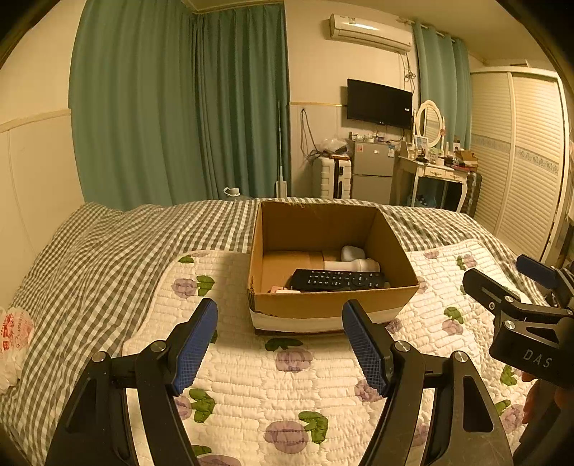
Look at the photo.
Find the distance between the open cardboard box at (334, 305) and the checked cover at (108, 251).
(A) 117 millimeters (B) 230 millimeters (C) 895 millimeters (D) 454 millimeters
D
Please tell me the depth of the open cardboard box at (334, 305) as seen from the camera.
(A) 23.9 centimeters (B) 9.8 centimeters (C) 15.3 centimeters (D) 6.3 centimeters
A
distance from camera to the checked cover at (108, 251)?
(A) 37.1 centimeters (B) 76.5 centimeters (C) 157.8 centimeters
A
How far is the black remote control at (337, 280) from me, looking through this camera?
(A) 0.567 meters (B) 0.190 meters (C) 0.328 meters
C
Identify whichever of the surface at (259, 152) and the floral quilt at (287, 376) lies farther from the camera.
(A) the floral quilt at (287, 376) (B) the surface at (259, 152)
B
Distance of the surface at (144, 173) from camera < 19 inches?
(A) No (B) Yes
A
